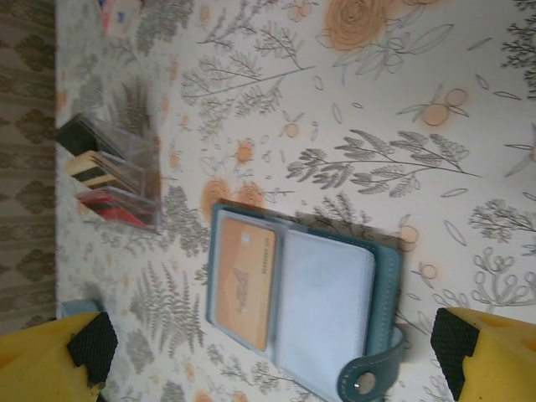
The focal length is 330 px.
The thin tan-orange credit card at (246, 244) lies to the gripper's left.
To line the gripper up with the card holder at (332, 335) in its own frame, it must move 0.076 metres down.
The sideways correction needed to align the end effector with the card holder at (332, 335) is 0.034 metres to the right.
The thin tan-orange credit card at (246, 244) lies ahead of the gripper tips, along the gripper axis, by 0.131 metres.
The card holder at (332, 335) lies ahead of the gripper tips, along the gripper axis, by 0.066 metres.
